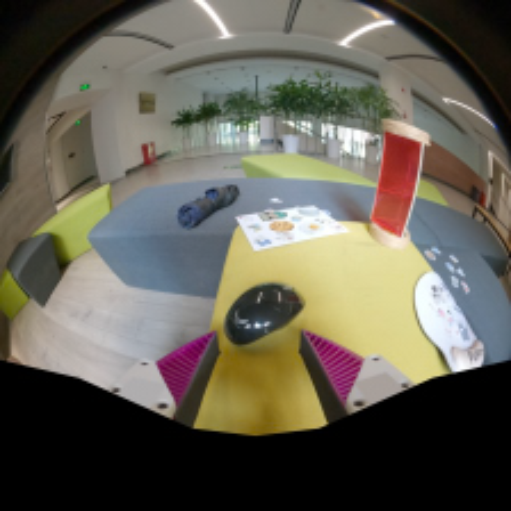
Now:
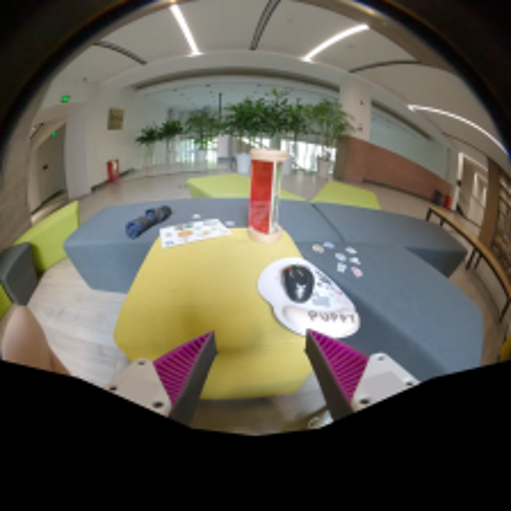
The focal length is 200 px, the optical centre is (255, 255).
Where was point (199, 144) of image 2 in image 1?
[239, 126]
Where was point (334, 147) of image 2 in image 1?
[380, 132]
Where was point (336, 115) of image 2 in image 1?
[381, 100]
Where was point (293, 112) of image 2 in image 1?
[338, 95]
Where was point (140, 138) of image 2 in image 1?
[176, 120]
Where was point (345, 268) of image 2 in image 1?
[457, 282]
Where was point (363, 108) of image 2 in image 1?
[405, 95]
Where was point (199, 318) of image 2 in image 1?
hidden
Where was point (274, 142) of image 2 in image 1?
[318, 125]
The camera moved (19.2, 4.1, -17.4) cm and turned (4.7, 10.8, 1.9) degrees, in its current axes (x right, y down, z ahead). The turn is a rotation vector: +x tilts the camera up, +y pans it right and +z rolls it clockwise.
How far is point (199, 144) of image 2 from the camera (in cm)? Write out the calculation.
In image 1: (239, 126)
Lens distortion: too large to triangulate
Depth by eye ≈ 522.7 cm
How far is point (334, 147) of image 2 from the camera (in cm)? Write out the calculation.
In image 1: (380, 132)
Lens distortion: too large to triangulate
Depth by eye ≈ 409.2 cm
